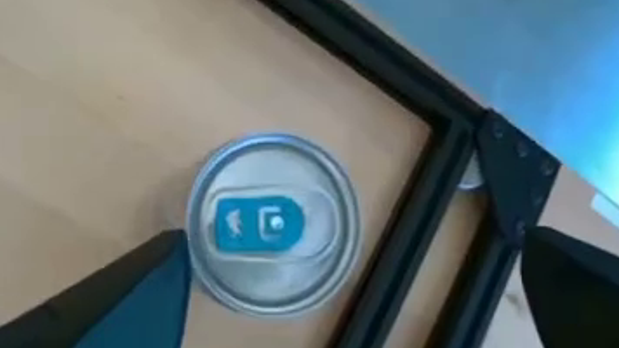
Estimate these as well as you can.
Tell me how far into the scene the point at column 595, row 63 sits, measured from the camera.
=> about 155.4 cm
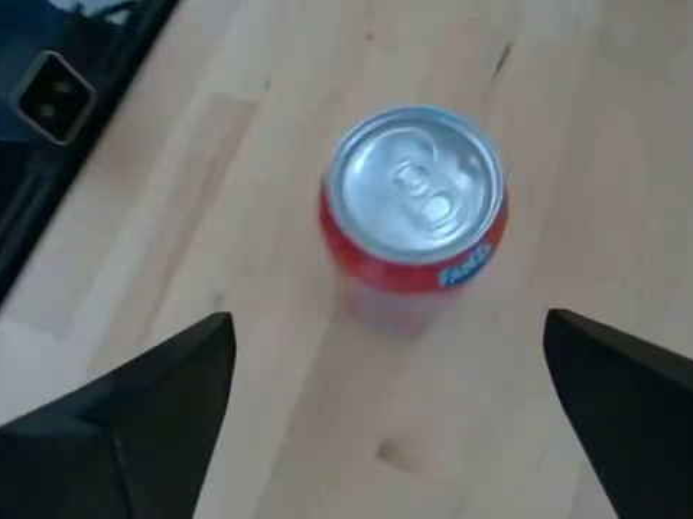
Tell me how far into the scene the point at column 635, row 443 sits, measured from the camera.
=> about 7.9 cm
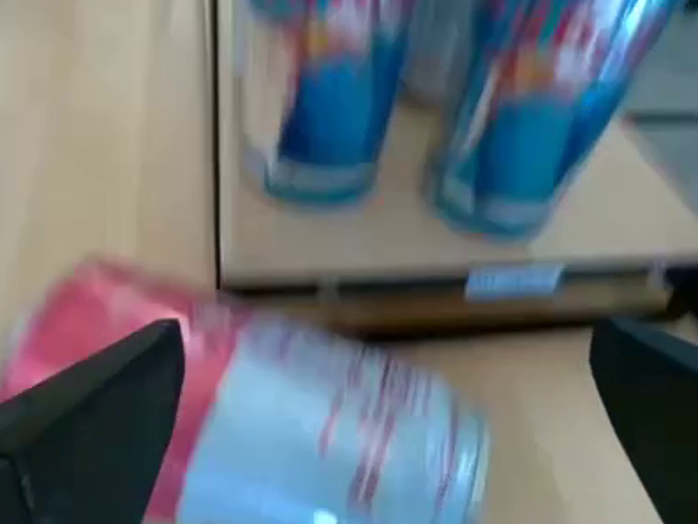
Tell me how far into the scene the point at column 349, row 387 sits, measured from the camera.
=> about 14.2 cm
